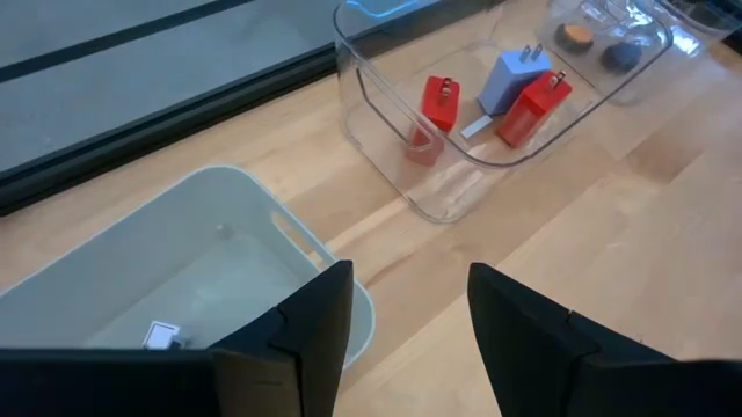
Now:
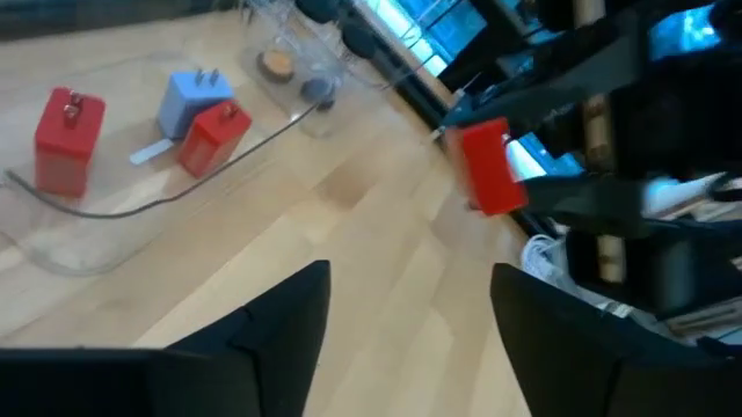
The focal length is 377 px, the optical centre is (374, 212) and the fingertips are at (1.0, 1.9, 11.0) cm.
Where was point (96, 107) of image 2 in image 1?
[456, 88]
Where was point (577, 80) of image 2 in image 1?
out of view
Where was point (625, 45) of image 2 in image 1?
out of view
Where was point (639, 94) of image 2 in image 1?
out of view
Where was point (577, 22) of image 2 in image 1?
out of view
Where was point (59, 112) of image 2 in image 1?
[435, 94]
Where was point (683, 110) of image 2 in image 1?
out of view
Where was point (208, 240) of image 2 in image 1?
[526, 204]
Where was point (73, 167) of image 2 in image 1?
[441, 136]
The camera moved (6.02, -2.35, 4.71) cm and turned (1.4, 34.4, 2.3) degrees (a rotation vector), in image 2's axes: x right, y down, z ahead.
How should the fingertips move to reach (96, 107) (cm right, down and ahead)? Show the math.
Same point in image 1: (456, 88)
Lens distortion: small
Corrected for the turn = (456, 88) rotated by (-1.4, -34.4, -2.3) degrees = (216, 93)
Shift in x = 216 − 96 = 120 px
Pixels from centre = 216 − 374 = -158 px
Depth = (focal length × move right − pixels from centre × move ahead) ÷ shift = (377 × 6.02 − (-158) × 4.71) ÷ 120 = (2269.54 − (-744.18)) ÷ 120 = 3013.72 ÷ 120 = 25.1 cm
Right of the camera ≈ -18.8 cm
Down from the camera ≈ -7.1 cm
From the fingertips = (right, down, depth) − fingertips = (-18.8, -7.1, 25.1) − (1.0, 1.9, 11.0) = (-19.8, -9.0, 14.1) cm
Between the fingers? no
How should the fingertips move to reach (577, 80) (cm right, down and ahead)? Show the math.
Same point in image 1: out of view, so can't triangulate
Depth ≈ 16.1 cm
Right of the camera = (x − centre x) × depth ÷ focal length = (577 − 374) × 16.1 ÷ 377 = 8.7 cm
Down from the camera = (y − centre y) × depth ÷ focal length = (80 − 212) × 16.1 ÷ 377 = -5.6 cm
From the fingertips = (right, down, depth) − fingertips = (8.7, -5.6, 16.1) − (1.0, 1.9, 11.0) = (7.7, -7.5, 5.1) cm
Between the fingers? no
